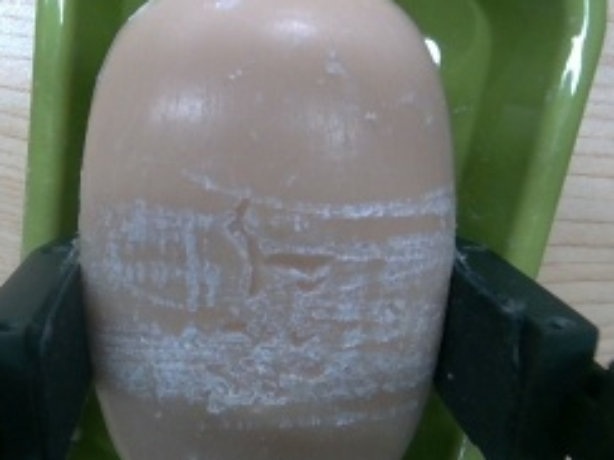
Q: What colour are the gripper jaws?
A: Very dark green or black
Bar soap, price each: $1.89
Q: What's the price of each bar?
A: $1.89
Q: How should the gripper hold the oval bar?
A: Gently, by its sides
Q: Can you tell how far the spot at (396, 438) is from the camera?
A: about 85 mm
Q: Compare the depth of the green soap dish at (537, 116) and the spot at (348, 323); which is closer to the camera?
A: the spot at (348, 323)
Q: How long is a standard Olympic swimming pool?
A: A standard Olympic swimming pool is 50 metres long.
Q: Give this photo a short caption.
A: Worn bar between gripper jaws
